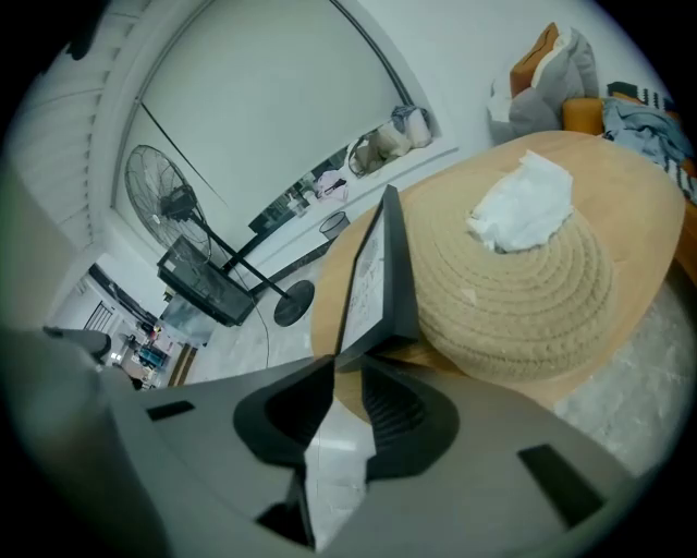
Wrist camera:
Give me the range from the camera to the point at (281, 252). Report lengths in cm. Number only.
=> 144.7
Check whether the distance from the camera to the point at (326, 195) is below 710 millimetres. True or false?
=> False.
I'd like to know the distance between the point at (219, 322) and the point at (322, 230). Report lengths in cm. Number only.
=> 170.5
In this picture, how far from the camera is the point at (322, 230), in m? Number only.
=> 1.189
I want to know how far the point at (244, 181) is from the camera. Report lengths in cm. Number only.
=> 115.7
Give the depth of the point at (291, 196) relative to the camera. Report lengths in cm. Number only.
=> 121.6
